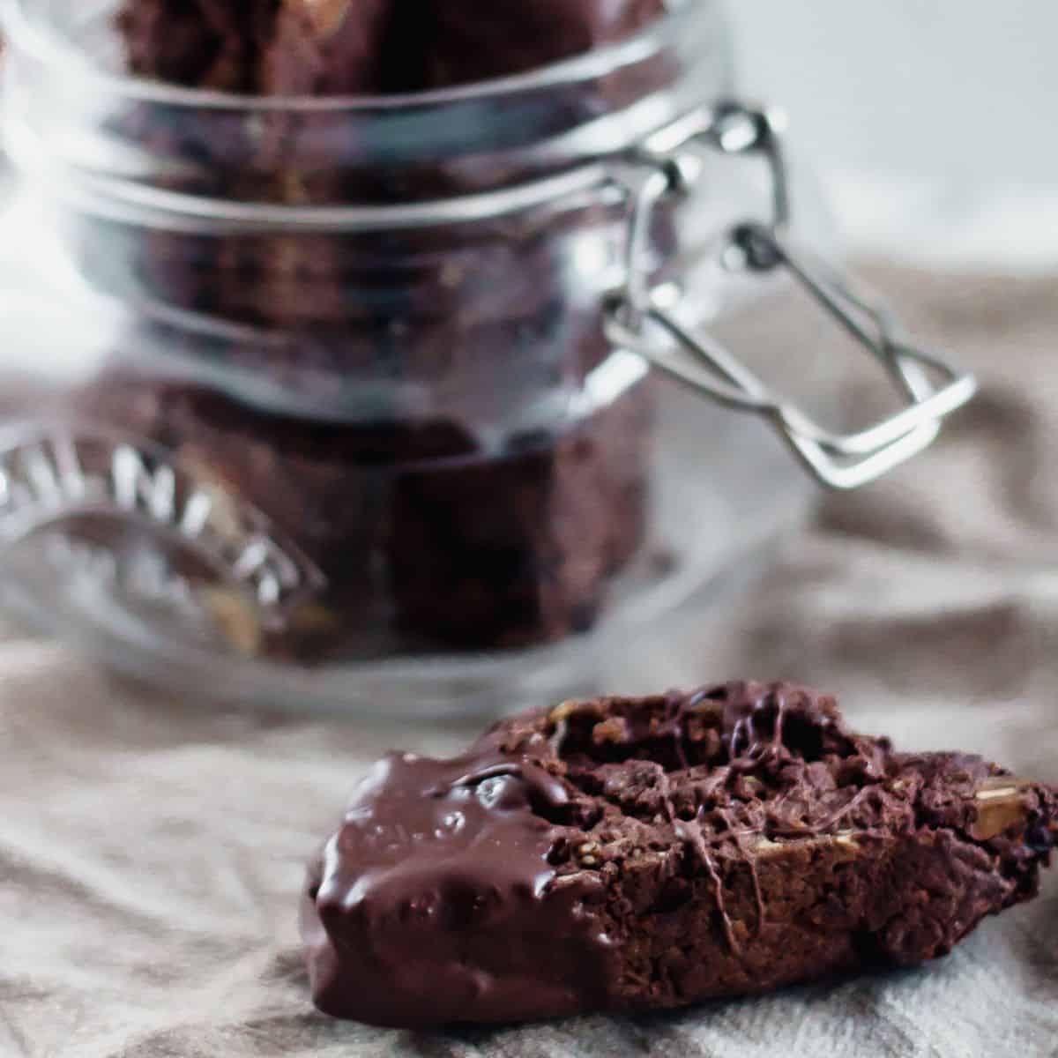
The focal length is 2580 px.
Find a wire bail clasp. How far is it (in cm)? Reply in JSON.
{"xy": [811, 274], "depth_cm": 33.4}
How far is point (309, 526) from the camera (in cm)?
31.9
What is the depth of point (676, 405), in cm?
34.9
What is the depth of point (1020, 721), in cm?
31.9
